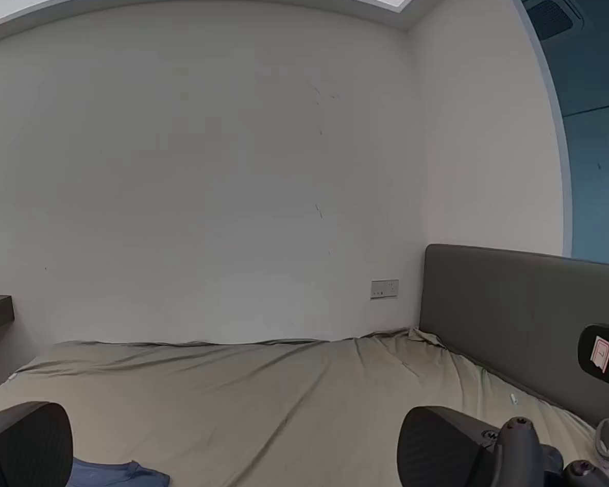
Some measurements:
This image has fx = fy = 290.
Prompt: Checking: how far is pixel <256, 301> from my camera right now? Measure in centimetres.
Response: 134.5 centimetres

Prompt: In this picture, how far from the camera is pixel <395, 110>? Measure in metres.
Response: 1.525 metres

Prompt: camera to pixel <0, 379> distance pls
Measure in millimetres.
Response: 905 millimetres

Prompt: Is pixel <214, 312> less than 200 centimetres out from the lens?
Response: yep

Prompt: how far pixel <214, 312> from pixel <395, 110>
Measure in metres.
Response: 1.444 metres

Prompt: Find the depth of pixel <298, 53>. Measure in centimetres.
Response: 135.6 centimetres

